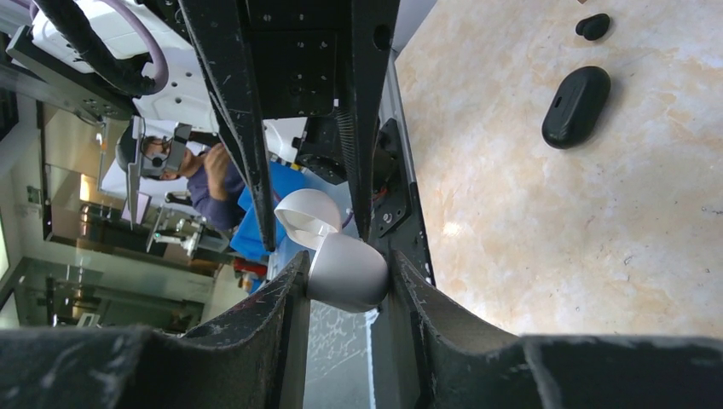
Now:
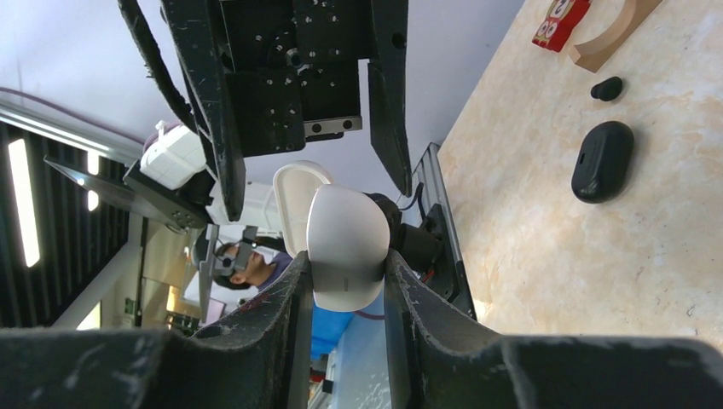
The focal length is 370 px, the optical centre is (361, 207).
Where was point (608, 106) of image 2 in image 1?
[590, 45]
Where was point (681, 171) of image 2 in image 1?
[648, 131]
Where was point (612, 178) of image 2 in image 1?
[582, 127]
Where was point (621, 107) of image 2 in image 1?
[603, 50]
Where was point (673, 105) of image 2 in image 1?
[655, 59]
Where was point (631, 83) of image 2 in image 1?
[618, 25]
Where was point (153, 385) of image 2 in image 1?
on the gripper
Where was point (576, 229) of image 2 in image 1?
[537, 170]
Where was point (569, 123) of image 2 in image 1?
[545, 56]
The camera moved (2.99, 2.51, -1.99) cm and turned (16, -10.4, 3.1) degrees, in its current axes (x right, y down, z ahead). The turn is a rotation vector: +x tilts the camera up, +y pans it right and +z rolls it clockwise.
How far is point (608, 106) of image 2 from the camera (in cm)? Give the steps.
Same point in image 1: (590, 45)
Lens distortion: small
Without the rotation = (590, 45) rotated by (-16, 10.4, -3.1) degrees = (662, 130)
Disparity in x = 662 − 608 = 54 px
Pixels from centre = 662 − 361 = 301 px
Depth = (focal length × move right − pixels from centre × move ahead) ÷ disparity = (370 × 2.99 − 301 × (-1.99)) ÷ 54 = (1106.3 − (-598.99)) ÷ 54 = 1705.29 ÷ 54 = 31.6 cm
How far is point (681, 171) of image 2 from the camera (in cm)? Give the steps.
Same point in image 1: (648, 131)
Lens distortion: small
Without the rotation = (648, 131) rotated by (-16, 10.4, -3.1) degrees = (762, 212)
Disparity in x = 762 − 681 = 81 px
Pixels from centre = 762 − 361 = 401 px
Depth = (focal length × move right − pixels from centre × move ahead) ÷ disparity = (370 × 2.99 − 401 × (-1.99)) ÷ 81 = (1106.3 − (-797.99)) ÷ 81 = 1904.29 ÷ 81 = 23.5 cm
